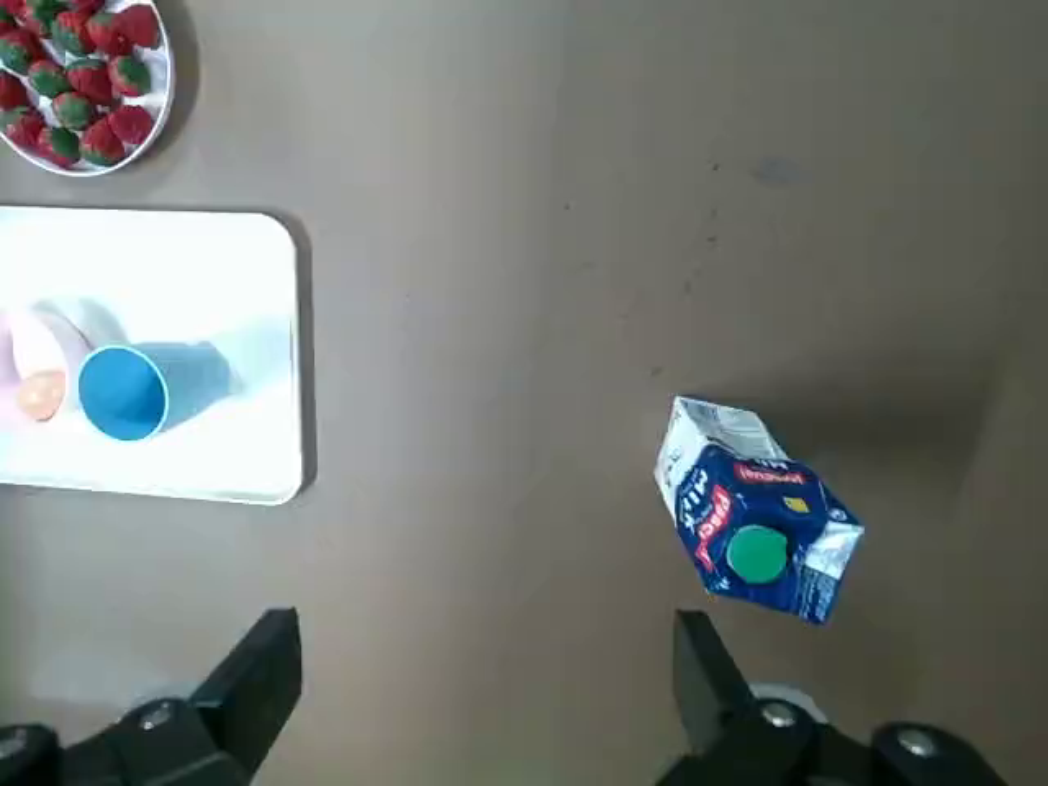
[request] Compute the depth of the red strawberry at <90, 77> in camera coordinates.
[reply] 51.4 cm
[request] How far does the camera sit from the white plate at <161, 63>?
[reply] 52.2 cm
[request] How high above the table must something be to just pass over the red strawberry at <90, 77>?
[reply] 3.5 cm
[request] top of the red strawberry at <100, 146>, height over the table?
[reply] 3.0 cm
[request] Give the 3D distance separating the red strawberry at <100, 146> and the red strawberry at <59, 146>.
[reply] 3.4 cm
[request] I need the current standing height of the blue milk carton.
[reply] 19.1 cm
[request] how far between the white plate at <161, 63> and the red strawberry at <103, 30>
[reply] 4.2 cm
